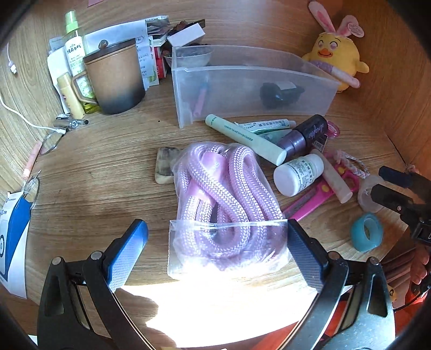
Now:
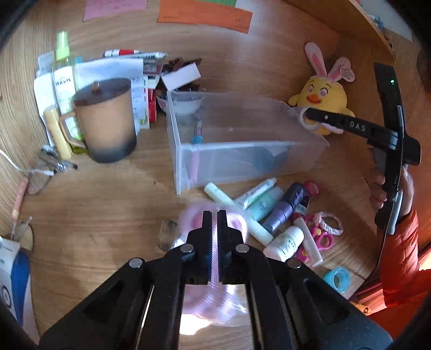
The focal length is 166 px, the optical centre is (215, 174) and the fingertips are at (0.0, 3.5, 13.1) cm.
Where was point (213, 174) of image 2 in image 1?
[217, 107]
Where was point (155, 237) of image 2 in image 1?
[154, 165]
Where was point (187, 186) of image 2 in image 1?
[190, 119]
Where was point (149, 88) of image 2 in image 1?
[155, 46]
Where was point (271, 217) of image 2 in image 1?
[282, 139]
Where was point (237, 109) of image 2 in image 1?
[245, 58]
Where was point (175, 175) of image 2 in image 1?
[177, 109]
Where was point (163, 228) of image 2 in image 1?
[160, 155]
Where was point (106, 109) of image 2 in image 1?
[112, 59]
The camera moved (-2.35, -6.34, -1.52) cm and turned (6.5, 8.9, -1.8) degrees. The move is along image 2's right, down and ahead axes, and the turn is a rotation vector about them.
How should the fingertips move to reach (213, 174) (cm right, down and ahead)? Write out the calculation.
Same point in image 1: (217, 107)
Lens distortion: too large to triangulate
Estimated depth ~ 20.9 cm
Right of the camera = (x - centre x) * depth / focal length = (213 - 215) * 20.9 / 166 = -0.3 cm
Down from the camera = (y - centre y) * depth / focal length = (174 - 174) * 20.9 / 166 = 0.0 cm
From the fingertips = (right, down, depth) - fingertips = (-0.3, 0.0, 20.9) - (0.0, 3.5, 13.1) = (-0.3, -3.5, 7.8) cm
Between the fingers? no
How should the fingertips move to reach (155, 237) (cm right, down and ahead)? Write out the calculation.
Same point in image 1: (154, 165)
Lens distortion: too large to triangulate
Estimated depth ~ 16.6 cm
Right of the camera ~ -6.7 cm
Down from the camera ~ 7.0 cm
From the fingertips = (right, down, depth) - fingertips = (-6.7, 7.0, 16.6) - (0.0, 3.5, 13.1) = (-6.7, 3.5, 3.5) cm
Between the fingers? no
